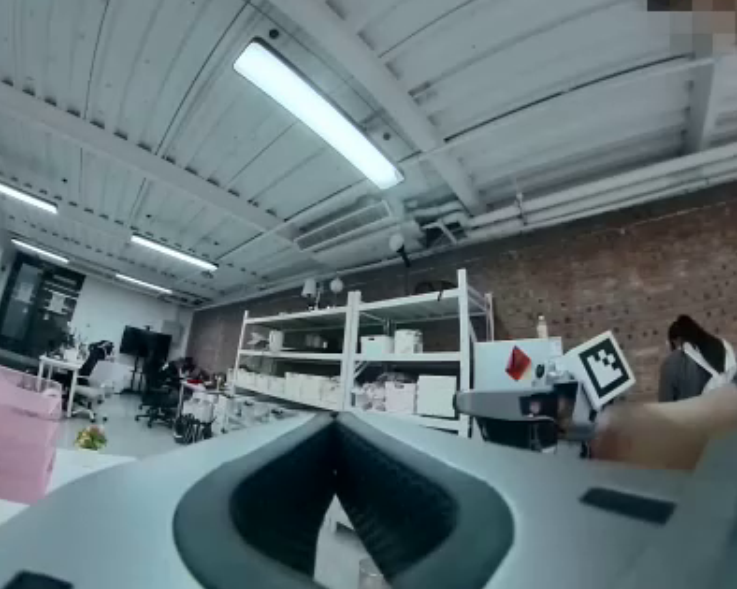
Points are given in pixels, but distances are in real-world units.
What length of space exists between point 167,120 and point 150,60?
0.587 m

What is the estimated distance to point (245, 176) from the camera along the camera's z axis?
2.541 metres

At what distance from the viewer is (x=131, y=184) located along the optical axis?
253.8cm

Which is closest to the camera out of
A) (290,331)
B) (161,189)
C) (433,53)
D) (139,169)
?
(433,53)

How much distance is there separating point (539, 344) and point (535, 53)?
1.798 meters

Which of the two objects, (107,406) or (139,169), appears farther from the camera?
(107,406)

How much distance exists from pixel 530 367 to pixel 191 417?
172.28 inches

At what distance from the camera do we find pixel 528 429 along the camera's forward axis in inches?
10.62

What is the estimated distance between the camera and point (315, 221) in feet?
10.933

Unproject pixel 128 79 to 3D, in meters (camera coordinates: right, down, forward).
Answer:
(-1.749, -1.620, 1.338)

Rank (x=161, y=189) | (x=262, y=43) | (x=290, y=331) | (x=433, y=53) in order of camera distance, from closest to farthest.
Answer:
(x=262, y=43)
(x=433, y=53)
(x=161, y=189)
(x=290, y=331)

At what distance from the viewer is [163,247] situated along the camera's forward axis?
329.1cm

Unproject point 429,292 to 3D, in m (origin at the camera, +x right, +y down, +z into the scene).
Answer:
(0.504, -0.014, 2.344)

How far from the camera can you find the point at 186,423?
3.532 metres

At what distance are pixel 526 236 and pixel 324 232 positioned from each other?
2067 mm

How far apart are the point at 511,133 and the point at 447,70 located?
0.754 metres

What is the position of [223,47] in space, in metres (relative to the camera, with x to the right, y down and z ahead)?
(-0.870, -1.564, 1.281)

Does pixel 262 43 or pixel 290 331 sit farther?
pixel 290 331

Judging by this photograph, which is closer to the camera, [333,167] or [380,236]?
[333,167]

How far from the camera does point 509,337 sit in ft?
7.919

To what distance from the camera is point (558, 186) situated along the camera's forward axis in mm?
2401

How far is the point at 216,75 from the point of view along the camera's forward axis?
1.472m

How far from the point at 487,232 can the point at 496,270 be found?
38.5 centimetres
